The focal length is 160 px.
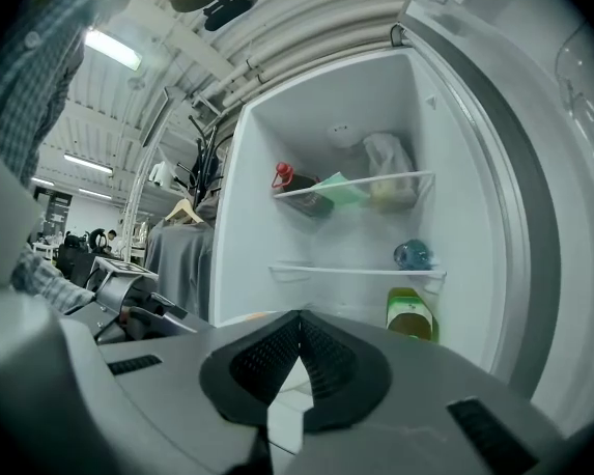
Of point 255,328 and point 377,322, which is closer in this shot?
point 255,328

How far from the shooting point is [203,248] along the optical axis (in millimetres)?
521

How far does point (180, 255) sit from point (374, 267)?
2.397ft

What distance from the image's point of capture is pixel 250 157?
0.366 meters

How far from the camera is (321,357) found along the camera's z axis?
3.10 inches

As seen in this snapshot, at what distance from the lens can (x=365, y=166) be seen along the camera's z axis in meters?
0.511

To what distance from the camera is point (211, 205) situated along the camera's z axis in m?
0.606

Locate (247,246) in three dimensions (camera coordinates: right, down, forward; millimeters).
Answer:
(-115, 20, 356)

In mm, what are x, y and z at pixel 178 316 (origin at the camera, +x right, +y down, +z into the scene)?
(-115, 76, 122)

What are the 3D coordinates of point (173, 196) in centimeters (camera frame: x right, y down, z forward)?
(-87.6, -29.2, 93.8)

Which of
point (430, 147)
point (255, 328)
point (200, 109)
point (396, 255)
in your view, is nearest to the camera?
point (255, 328)

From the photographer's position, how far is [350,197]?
0.425 meters

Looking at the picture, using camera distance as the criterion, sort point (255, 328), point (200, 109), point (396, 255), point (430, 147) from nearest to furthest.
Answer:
point (255, 328) → point (430, 147) → point (396, 255) → point (200, 109)

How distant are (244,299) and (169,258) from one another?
46.6 centimetres

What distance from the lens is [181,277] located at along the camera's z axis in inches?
20.07

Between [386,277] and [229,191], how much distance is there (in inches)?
21.74

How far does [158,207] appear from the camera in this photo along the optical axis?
3.612ft

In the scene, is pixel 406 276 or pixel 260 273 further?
pixel 406 276

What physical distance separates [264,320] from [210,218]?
0.625 meters

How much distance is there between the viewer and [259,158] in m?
0.394

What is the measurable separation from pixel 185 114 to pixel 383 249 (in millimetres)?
2230

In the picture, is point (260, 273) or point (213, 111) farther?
point (213, 111)

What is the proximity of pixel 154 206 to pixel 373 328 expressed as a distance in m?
1.624
